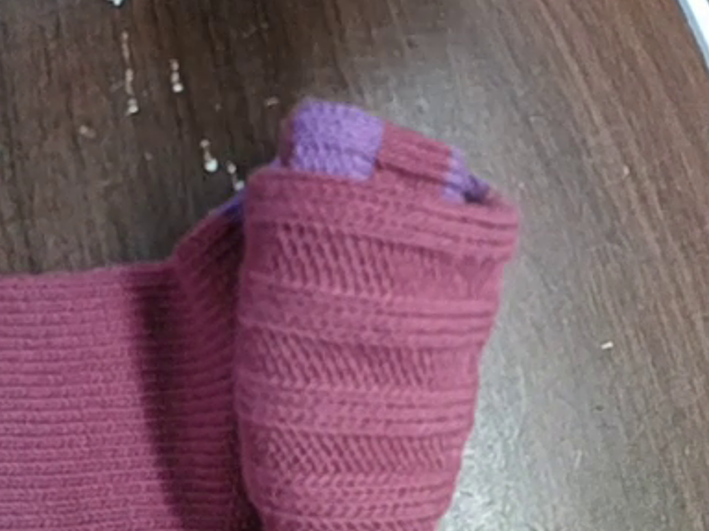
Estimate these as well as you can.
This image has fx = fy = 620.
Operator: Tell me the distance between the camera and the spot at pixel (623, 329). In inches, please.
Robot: The spot at pixel (623, 329) lies at roughly 5.1 inches from the camera.
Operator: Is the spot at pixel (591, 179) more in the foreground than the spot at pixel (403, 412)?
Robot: no
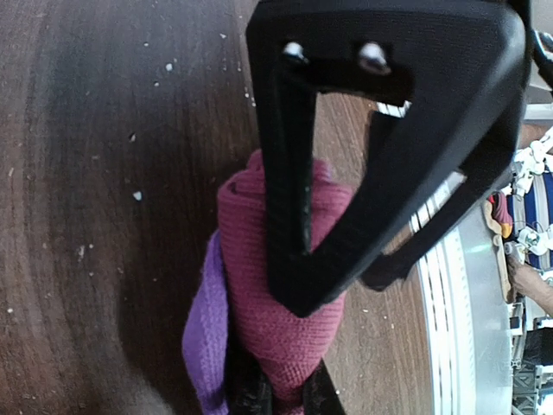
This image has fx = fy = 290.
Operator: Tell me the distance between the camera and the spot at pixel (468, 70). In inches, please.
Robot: The spot at pixel (468, 70) lies at roughly 1.4 inches from the camera.
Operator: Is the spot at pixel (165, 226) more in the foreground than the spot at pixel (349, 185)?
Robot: yes
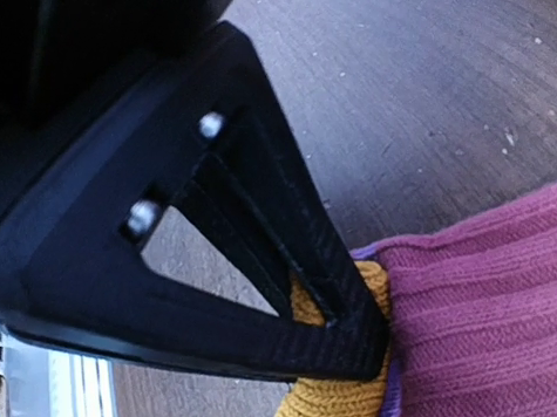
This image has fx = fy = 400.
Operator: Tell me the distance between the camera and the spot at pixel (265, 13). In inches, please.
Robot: The spot at pixel (265, 13) lies at roughly 7.7 inches from the camera.
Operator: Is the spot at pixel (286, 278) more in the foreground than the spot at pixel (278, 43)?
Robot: yes
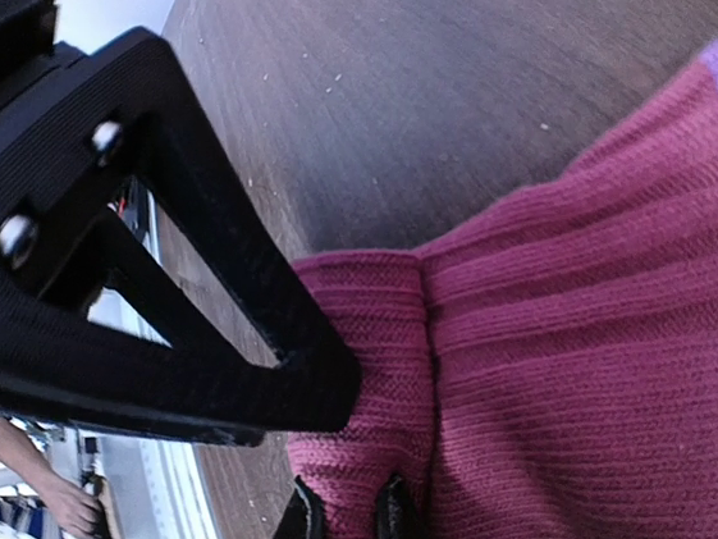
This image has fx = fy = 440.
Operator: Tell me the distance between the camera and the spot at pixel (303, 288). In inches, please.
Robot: The spot at pixel (303, 288) lies at roughly 3.2 inches from the camera.
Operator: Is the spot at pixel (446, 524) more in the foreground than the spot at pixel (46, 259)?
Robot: no
